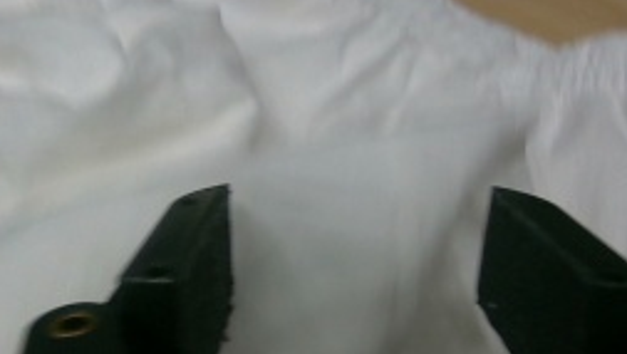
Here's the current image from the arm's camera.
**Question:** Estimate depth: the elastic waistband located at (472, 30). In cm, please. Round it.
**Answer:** 34 cm

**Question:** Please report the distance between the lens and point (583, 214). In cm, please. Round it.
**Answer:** 25 cm

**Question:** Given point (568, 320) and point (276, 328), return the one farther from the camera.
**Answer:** point (276, 328)

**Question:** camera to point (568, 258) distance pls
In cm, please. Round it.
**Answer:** 8 cm

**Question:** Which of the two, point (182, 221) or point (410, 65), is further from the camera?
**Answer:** point (410, 65)

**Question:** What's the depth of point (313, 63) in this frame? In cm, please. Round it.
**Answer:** 31 cm

